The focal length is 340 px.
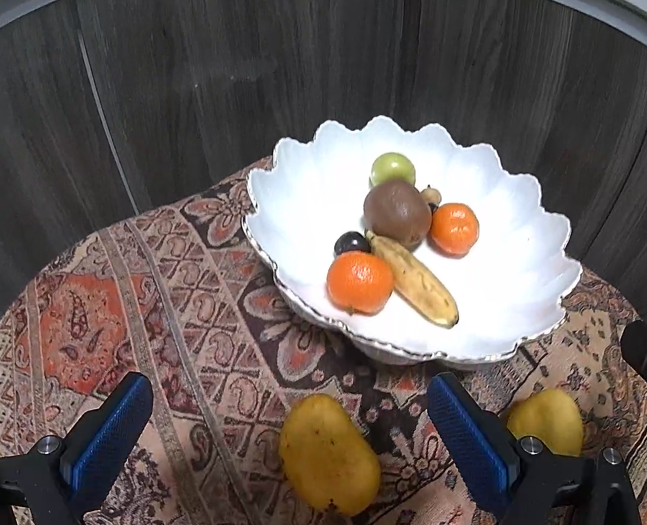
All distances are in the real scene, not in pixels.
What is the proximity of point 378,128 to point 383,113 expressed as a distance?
8.74 inches

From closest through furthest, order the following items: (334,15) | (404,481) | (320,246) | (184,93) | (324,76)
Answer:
(404,481) < (320,246) < (184,93) < (334,15) < (324,76)

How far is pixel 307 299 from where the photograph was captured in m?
0.22

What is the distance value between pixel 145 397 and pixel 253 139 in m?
0.40

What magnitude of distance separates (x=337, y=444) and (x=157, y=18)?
0.41 m

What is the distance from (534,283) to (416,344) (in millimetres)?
122

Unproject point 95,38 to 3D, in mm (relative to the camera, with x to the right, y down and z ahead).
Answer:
(-219, -232, 220)

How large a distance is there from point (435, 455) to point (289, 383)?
0.364ft

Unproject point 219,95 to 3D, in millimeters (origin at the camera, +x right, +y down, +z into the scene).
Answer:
(-120, -204, 353)

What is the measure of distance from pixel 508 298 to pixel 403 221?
4.41 inches

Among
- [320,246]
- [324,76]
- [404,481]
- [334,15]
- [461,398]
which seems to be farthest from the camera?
[324,76]

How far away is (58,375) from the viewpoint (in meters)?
0.19

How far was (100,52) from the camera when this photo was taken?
0.23 meters

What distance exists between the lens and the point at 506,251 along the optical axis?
0.29m

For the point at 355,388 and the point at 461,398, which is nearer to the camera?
the point at 461,398

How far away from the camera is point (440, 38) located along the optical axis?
1.249 ft

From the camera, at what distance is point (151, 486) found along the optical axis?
0.15 metres

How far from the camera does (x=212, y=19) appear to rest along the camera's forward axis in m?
0.28

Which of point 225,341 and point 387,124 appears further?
point 387,124

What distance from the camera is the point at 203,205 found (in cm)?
33.9

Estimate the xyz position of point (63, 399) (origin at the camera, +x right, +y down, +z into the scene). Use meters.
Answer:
(-0.195, 0.103, 0.180)

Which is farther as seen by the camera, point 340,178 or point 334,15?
point 334,15

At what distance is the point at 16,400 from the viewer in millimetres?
169
